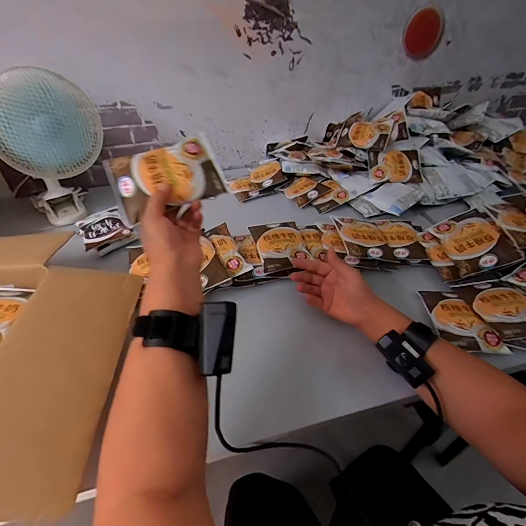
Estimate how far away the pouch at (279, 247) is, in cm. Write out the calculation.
Opposite edges: (273, 223), (291, 272)
Physical span ~ 9.9 cm
Span in pixels = sqrt((291 - 273)**2 + (272 - 223)**2) = 52 px
Focal length ~ 320 px
Distance = focal length * physical span / span in pixels = 320 * 9.9 / 52 = 60.9 cm
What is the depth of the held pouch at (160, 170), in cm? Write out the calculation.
Opposite edges: (114, 196), (215, 159)
Physical span ~ 13.8 cm
Span in pixels = sqrt((215 - 114)**2 + (196 - 159)**2) = 108 px
Distance = focal length * physical span / span in pixels = 320 * 13.8 / 108 = 40.9 cm
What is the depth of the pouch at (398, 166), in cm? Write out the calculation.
Opposite edges: (369, 172), (421, 173)
Physical span ~ 13.2 cm
Span in pixels = sqrt((421 - 369)**2 + (173 - 172)**2) = 52 px
Distance = focal length * physical span / span in pixels = 320 * 13.2 / 52 = 81.2 cm
